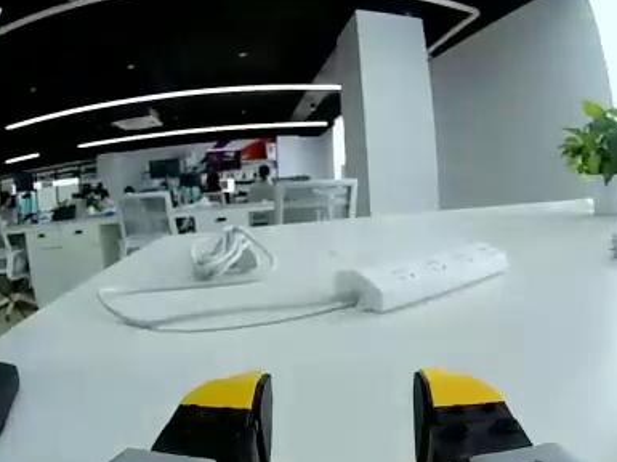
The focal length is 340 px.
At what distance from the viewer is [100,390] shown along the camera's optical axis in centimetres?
18.4

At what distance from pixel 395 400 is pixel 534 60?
3120mm

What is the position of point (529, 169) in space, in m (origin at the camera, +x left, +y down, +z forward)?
(-1.913, -0.526, 2.464)

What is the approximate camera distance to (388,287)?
0.988 feet

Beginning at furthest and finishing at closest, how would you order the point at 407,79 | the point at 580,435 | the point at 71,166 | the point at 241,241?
1. the point at 71,166
2. the point at 407,79
3. the point at 241,241
4. the point at 580,435

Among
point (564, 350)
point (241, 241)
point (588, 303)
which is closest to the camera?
point (564, 350)

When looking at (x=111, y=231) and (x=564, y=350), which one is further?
(x=111, y=231)

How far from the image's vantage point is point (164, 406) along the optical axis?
176 mm

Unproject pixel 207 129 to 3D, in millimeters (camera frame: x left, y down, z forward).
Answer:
(1632, -1601, 5087)

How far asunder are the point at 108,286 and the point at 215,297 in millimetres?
200

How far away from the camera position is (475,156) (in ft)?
10.306

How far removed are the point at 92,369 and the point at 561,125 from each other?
297.9 centimetres

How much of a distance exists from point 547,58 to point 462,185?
1.704 m

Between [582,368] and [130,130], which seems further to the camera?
[130,130]

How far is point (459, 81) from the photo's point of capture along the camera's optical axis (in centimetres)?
319.2

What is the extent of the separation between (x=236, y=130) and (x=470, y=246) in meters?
5.255

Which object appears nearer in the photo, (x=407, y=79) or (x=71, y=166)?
(x=407, y=79)

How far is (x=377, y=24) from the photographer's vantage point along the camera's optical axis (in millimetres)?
2947

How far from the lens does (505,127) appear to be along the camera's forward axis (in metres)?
2.661

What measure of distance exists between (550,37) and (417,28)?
1.504 metres

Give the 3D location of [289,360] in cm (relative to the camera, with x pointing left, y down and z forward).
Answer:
(1.5, 9.4, 23.5)

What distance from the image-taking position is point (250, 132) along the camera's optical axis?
5241 millimetres

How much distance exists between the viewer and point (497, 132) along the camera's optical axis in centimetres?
277.5
